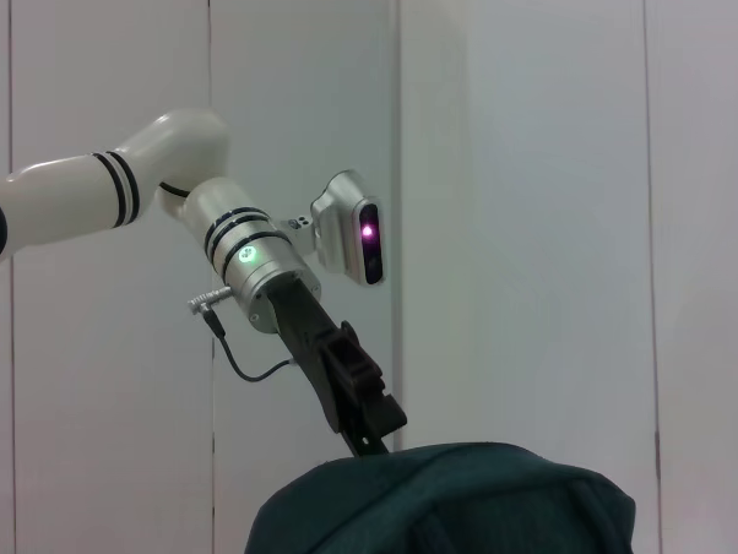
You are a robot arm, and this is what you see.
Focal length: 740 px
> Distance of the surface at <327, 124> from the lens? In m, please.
Around 1.48 m.
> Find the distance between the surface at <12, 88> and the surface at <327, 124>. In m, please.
I get 0.59 m.
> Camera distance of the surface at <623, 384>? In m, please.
Depth: 0.78 m.
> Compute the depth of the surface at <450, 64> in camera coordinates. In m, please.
Close to 1.25 m.
